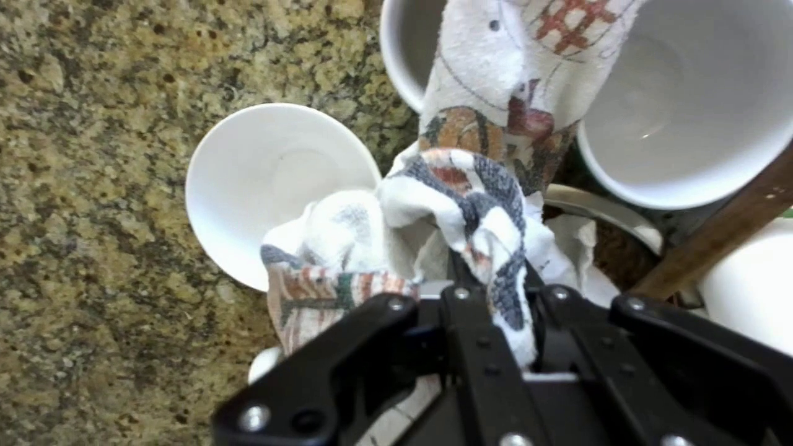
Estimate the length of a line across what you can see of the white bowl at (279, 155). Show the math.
Real size ≈ 12.0 cm
Opposite edges: (201, 244), (334, 119)
Apparent size = sqrt((334 - 201)^2 + (244 - 119)^2) = 183 px
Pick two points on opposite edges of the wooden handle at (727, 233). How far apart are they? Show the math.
Real size ≈ 2.1 cm
Opposite edges: (712, 216), (738, 245)
Apparent size = sqrt((738 - 712)^2 + (245 - 216)^2) = 39 px
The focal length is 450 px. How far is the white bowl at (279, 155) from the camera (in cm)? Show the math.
Depth = focal length * real size / apparent size = 450 * 12.0 / 183 = 29.5 cm
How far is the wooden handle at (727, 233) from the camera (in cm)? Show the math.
Depth = focal length * real size / apparent size = 450 * 2.1 / 39 = 24.2 cm
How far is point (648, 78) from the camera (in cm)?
30.5
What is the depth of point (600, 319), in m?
0.11
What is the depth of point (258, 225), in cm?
32.7
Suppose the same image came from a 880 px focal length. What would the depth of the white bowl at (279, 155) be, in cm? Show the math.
Depth = focal length * real size / apparent size = 880 * 12.0 / 183 = 57.7 cm
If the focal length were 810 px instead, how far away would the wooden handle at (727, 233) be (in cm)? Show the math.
Depth = focal length * real size / apparent size = 810 * 2.1 / 39 = 43.6 cm
